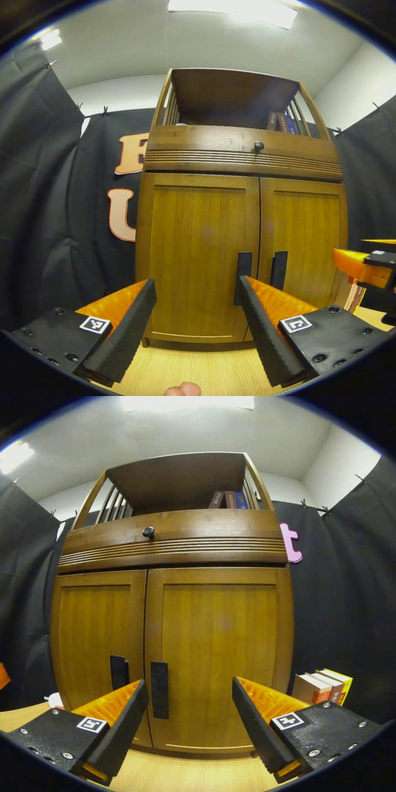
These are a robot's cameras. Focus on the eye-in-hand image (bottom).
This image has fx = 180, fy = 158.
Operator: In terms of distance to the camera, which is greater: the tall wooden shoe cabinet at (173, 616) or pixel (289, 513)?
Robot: pixel (289, 513)
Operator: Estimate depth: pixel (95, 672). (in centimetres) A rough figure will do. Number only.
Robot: 33
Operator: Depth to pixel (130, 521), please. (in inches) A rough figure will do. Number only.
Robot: 15
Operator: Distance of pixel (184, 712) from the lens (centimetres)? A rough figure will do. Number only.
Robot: 29
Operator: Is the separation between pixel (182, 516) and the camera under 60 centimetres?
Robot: yes
